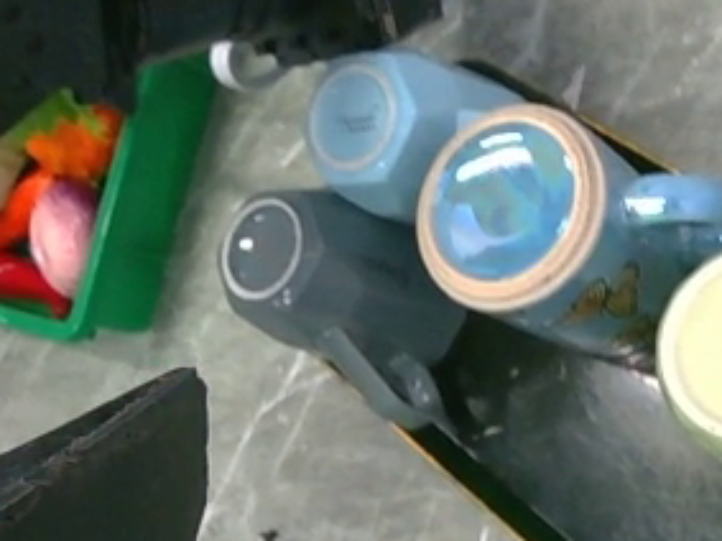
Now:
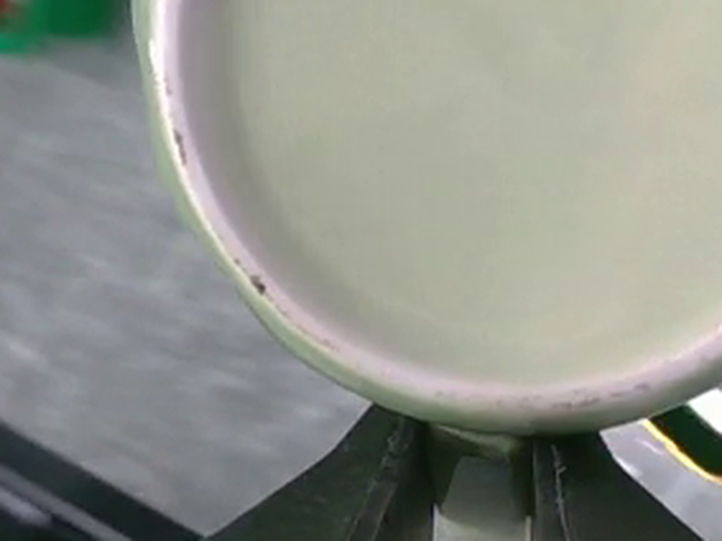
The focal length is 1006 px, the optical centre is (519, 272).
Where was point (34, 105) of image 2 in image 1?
[83, 394]
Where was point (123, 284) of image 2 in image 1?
out of view
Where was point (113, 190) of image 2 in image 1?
hidden
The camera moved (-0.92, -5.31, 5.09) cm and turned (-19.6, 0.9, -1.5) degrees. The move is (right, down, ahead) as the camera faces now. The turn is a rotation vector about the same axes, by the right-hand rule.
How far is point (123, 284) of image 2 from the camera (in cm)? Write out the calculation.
Same point in image 1: out of view, so can't triangulate
Depth ≈ 56.9 cm
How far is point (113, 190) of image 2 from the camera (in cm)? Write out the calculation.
Same point in image 1: hidden, so can't triangulate
Depth ≈ 56.7 cm
